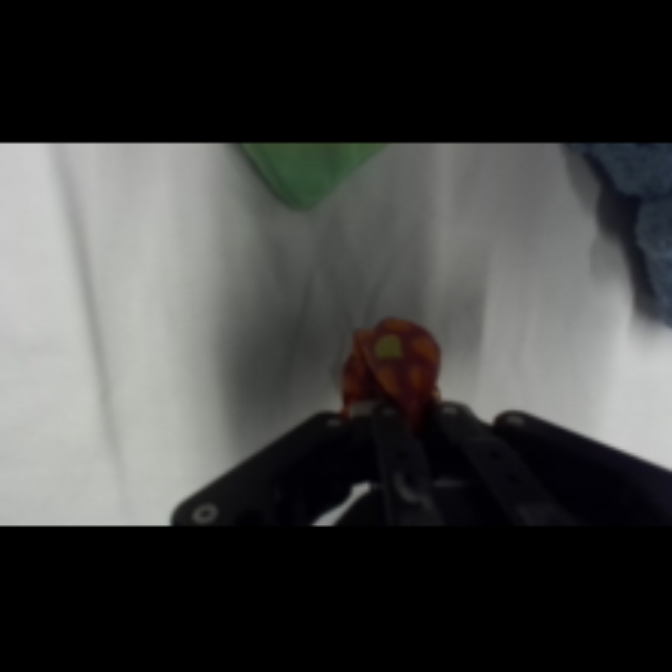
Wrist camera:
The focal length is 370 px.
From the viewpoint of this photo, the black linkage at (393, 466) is nine centimetres away.
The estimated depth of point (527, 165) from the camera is eighteen centimetres.
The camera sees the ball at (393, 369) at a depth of fourteen centimetres.
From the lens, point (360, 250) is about nineteen centimetres away.
